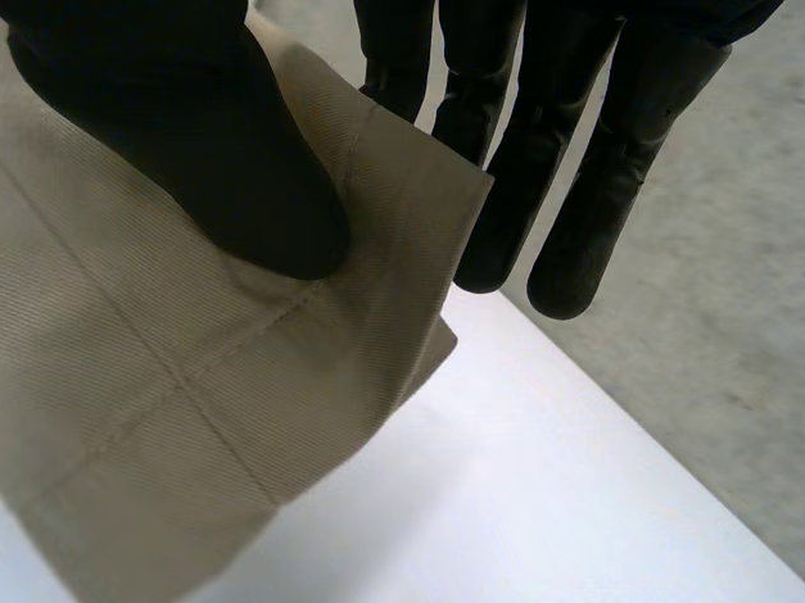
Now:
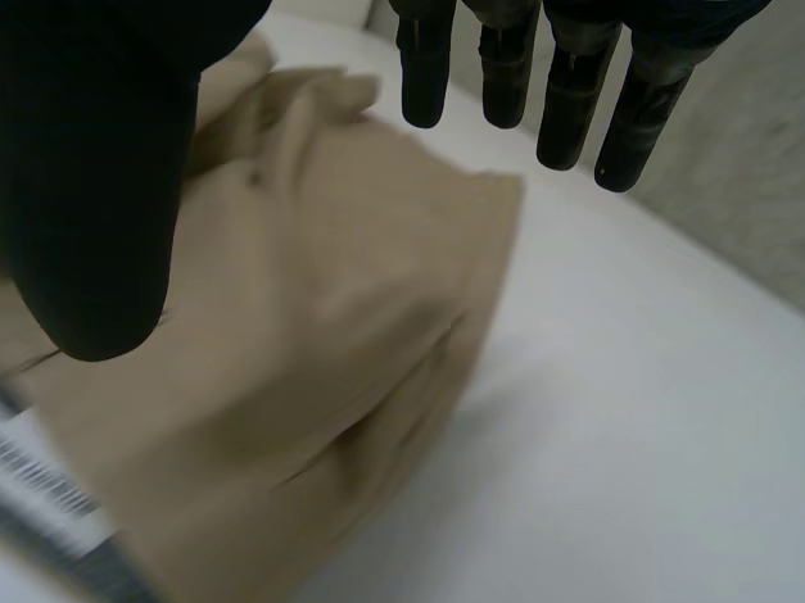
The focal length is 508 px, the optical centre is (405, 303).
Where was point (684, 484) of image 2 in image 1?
[400, 509]
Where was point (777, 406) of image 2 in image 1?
[513, 442]
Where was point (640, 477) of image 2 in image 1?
[361, 504]
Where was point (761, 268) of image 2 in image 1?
[548, 320]
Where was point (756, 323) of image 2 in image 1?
[528, 369]
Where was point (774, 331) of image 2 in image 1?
[542, 376]
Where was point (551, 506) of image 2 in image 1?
[271, 528]
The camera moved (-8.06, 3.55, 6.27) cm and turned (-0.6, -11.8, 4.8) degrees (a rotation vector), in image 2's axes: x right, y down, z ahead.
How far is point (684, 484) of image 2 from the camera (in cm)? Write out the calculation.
In image 1: (400, 509)
Lens distortion: small
Corrected for the turn = (400, 509) rotated by (0.6, 11.8, -4.8) degrees = (523, 503)
Disparity in x = 523 - 684 = -161 px
Pixels from centre = 523 - 405 = 118 px
Depth = (focal length * move right - pixels from centre * move ahead) / disparity = (508 * (-8.06) - 118 * 6.27) / (-161) = (-4094.48 - 739.86) / (-161) = -4834.34 / (-161) = 30.0 cm
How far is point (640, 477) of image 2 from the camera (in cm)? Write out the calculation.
In image 1: (361, 504)
Lens distortion: small
Corrected for the turn = (361, 504) rotated by (0.6, 11.8, -4.8) degrees = (483, 498)
Disparity in x = 483 - 640 = -157 px
Pixels from centre = 483 - 405 = 78 px
Depth = (focal length * move right - pixels from centre * move ahead) / disparity = (508 * (-8.06) - 78 * 6.27) / (-157) = (-4094.48 - 489.06) / (-157) = -4583.54 / (-157) = 29.2 cm
